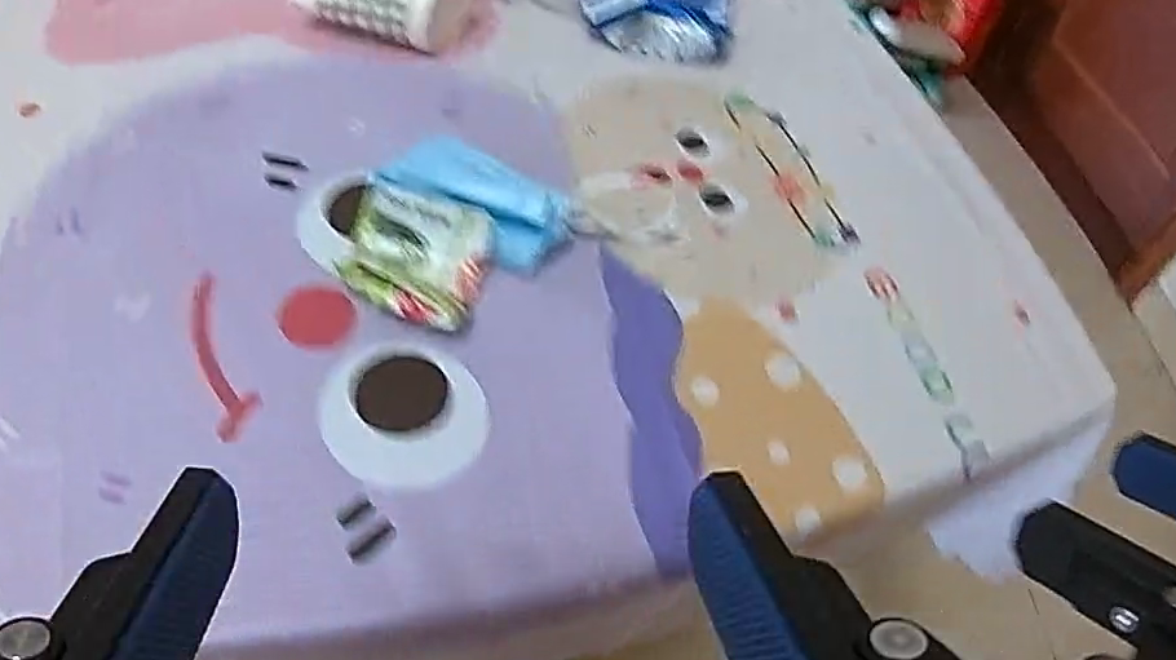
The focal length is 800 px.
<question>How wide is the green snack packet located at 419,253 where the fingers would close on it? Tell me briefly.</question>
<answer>The width of the green snack packet located at 419,253 is 7 cm.</answer>
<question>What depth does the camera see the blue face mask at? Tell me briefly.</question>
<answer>The blue face mask appears at a camera distance of 37 cm.</answer>
